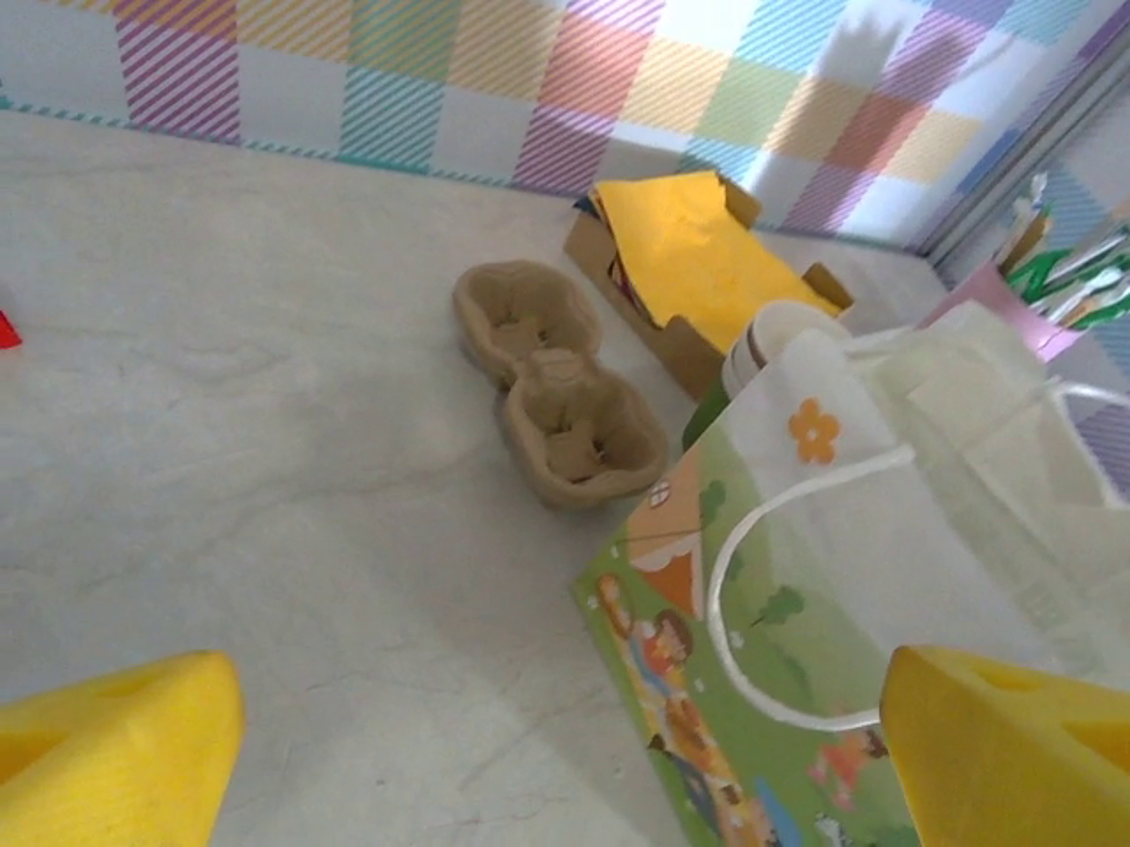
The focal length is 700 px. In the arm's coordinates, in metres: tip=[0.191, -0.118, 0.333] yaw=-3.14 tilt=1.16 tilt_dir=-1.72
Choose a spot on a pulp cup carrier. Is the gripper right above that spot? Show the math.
Pulp cup carrier: at (557, 382)
Where the gripper would land: below the image
Error right in the image ≈ 0.090 m
Error up in the image ≈ 0.305 m
Image right, in the arm's axes = (cos(yaw), sin(yaw)) = (cos(-3.14), sin(-3.14)) = (-1.000, -0.002)
Image up, in the arm's axes = (-sin(yaw), cos(yaw)) = (0.002, -1.000)
Move = error right × image right + error up × image up = 0.090 × (-1.000, -0.002) + 0.305 × (0.002, -1.000) = (-0.089, -0.305) m
Goal = tip + move = (0.191, -0.118) + (-0.089, -0.305) = (0.102, -0.423) m
Distance to move = √((-0.089)² + (-0.305)²) = 0.318 m
Lined up (within 0.02 m)? 0.318 ≥ 0.02, so no
